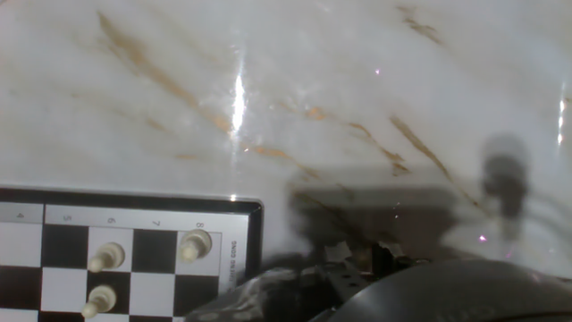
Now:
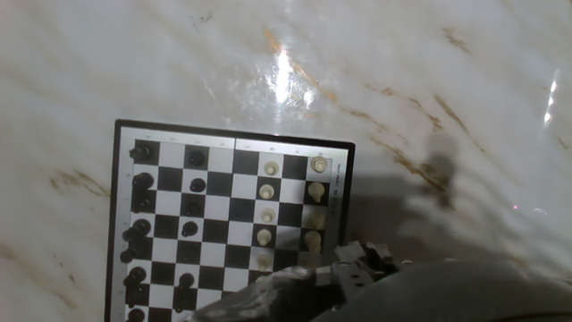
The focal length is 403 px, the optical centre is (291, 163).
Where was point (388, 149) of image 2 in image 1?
[322, 209]
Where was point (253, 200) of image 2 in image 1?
[80, 316]
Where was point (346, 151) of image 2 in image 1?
[245, 218]
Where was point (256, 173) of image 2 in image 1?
[84, 266]
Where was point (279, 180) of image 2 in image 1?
[126, 275]
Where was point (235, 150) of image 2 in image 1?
[45, 226]
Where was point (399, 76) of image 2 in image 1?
[333, 87]
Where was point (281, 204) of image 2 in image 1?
[132, 318]
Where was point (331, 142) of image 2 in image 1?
[219, 203]
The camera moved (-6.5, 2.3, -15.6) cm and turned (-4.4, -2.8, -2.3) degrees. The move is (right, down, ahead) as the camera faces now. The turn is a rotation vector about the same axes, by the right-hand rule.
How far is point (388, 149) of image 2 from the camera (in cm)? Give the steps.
In image 1: (322, 209)
Lens distortion: small
Corrected for the turn = (322, 209) rotated by (4.4, 2.8, 2.3) degrees = (340, 180)
Shift in x = 340 - 388 = -48 px
Pixels from centre = 340 - 291 = 49 px
Depth = (focal length * move right - pixels from centre * move ahead) / shift = (403 * (-6.5) - 49 * (-15.6)) / (-48) = (-2619.5 - (-764.4)) / (-48) = -1855.1 / (-48) = 38.6 cm
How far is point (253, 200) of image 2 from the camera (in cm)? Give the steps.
In image 1: (80, 316)
Lens distortion: small
Corrected for the turn = (80, 316) rotated by (4.4, 2.8, 2.3) degrees = (104, 271)
Shift in x = 104 - 253 = -149 px
Pixels from centre = 104 - 291 = -187 px
Depth = (focal length * move right - pixels from centre * move ahead) / shift = (403 * (-6.5) - (-187) * (-15.6)) / (-149) = (-2619.5 - 2917.2) / (-149) = -5536.7 / (-149) = 37.2 cm
